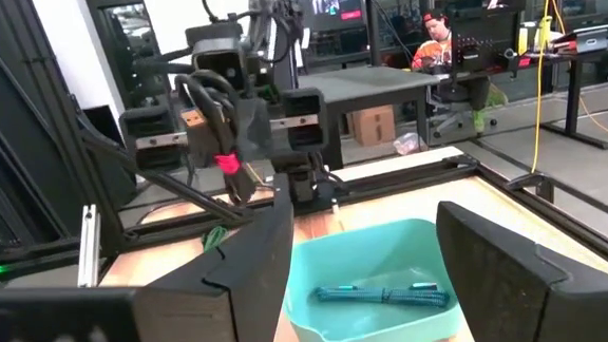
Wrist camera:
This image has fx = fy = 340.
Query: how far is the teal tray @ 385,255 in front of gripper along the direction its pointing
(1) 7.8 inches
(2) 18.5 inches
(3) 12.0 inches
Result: (3) 12.0 inches
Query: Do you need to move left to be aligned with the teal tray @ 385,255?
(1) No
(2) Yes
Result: (1) No
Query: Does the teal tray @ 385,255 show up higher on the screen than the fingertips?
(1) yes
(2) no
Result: (2) no
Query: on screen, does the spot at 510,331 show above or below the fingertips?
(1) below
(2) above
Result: (1) below
